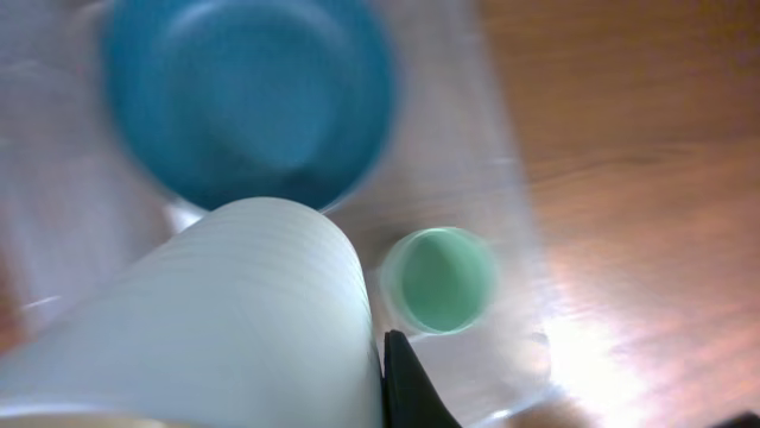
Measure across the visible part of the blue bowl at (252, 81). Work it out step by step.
True span ≈ 20.0 cm
Edges: (109, 104), (393, 104)
Span in pixels = 393 − 109 = 284 px
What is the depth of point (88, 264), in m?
0.31
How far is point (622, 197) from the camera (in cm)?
42.2
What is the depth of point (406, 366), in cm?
7.3
